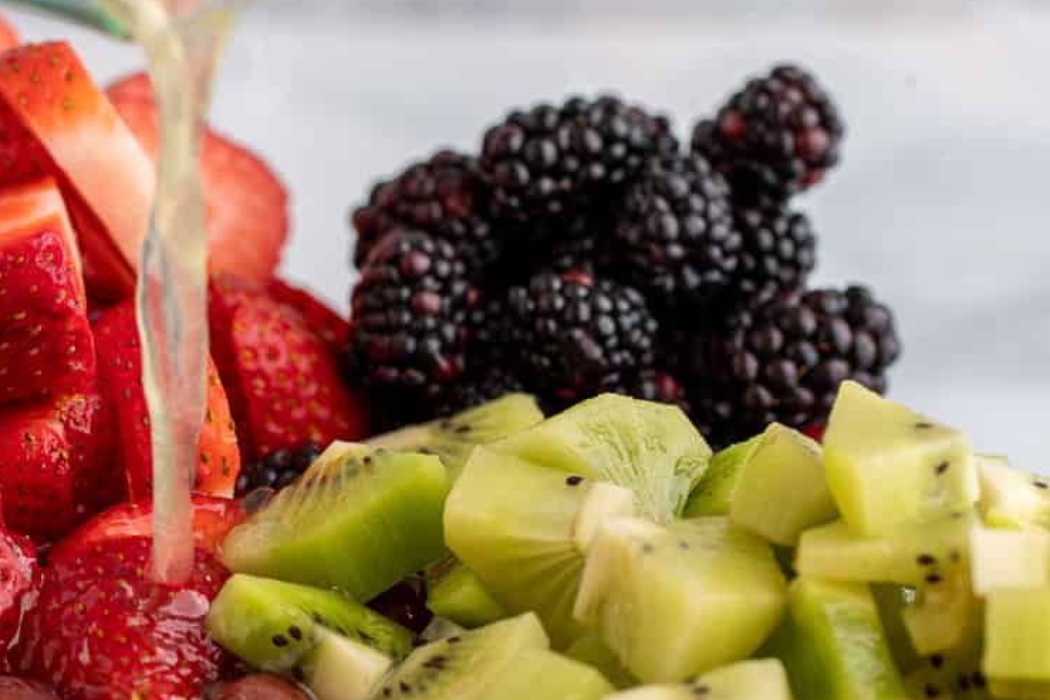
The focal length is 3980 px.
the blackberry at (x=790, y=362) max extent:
1.0 inches
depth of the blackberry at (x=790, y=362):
18.6 inches
